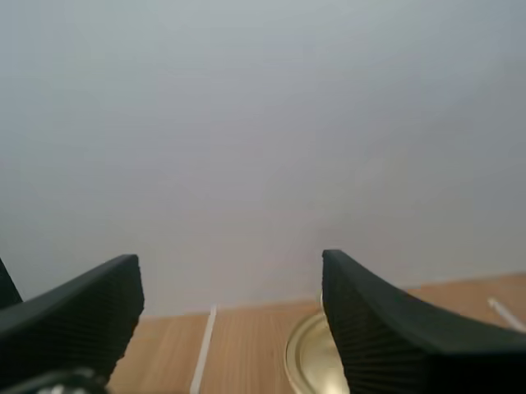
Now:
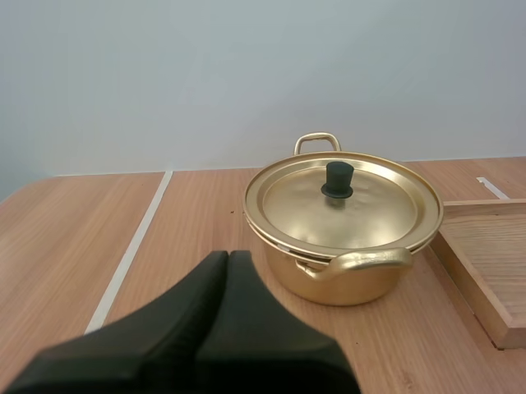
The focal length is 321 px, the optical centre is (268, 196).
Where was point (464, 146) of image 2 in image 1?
[470, 270]
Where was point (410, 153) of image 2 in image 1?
[422, 281]
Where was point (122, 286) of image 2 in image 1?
out of view
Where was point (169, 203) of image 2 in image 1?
[216, 349]
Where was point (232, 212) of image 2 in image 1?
[271, 356]
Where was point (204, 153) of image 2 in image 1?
[241, 296]
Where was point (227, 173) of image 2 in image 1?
[262, 312]
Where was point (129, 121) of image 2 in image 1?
[179, 275]
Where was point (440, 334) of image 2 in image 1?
out of view
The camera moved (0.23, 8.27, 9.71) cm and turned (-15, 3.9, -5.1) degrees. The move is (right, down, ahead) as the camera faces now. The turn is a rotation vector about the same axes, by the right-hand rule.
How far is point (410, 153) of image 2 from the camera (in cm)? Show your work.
Match in image 1: (422, 281)
Lens distortion: small
With the camera's turn undone = (422, 281) rotated by (15, -3.9, 5.1) degrees = (387, 205)
Shift in y = 205 - 153 = 52 px
Pixels from centre = 205 - 196 = 9 px
Depth = (focal length · move down - pixels from centre · move ahead) / shift = (321 · 8.27 - 9 · 9.71) / 52 = (2654.67 - 87.39) / 52 = 2567.28 / 52 = 49.4 cm
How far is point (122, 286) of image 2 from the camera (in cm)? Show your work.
Match in image 1: out of view, so can't triangulate
Estimated depth ≈ 29.6 cm
